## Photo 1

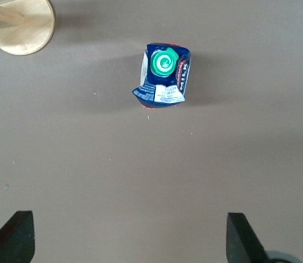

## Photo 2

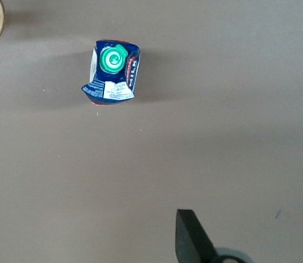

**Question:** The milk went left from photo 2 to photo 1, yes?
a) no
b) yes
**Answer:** a) no

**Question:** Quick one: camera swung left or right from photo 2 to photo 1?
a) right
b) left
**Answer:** b) left

